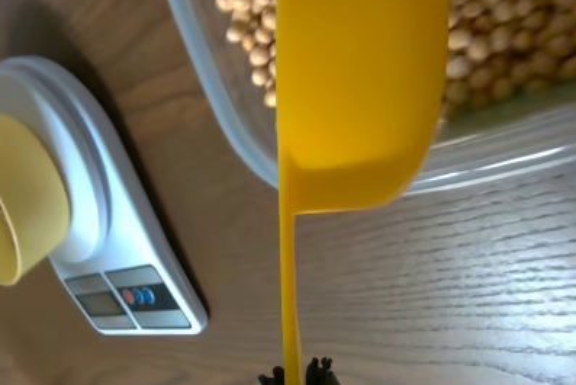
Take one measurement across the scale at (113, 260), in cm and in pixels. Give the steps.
Physical size ≈ 21.7 cm
Edge pixels: (11, 58), (154, 334)
Size in the image = √((154 - 11)² + (334 - 58)²) = 311 px
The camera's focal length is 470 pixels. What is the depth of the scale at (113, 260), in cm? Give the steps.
Depth = focal length · physical size / size in the image = 470 · 21.7 / 311 = 32.8 cm
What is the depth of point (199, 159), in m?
0.28
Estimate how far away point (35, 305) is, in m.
0.53
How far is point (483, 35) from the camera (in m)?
0.14
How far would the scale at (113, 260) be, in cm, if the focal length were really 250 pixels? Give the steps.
Depth = focal length · physical size / size in the image = 250 · 21.7 / 311 = 17.4 cm
